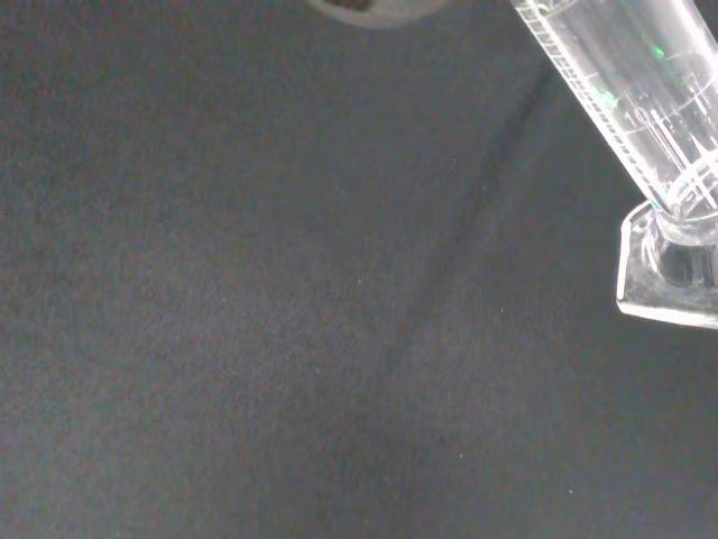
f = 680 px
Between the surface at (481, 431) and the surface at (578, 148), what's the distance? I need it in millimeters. ~143 mm
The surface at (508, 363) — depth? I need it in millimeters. ~332 mm
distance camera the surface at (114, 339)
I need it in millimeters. ~272 mm
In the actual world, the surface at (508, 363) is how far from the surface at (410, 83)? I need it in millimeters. ~142 mm
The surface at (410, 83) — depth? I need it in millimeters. ~281 mm
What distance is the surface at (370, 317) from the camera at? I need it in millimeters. ~304 mm
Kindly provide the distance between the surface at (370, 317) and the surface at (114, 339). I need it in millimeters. ~106 mm
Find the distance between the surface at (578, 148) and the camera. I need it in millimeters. ~312 mm
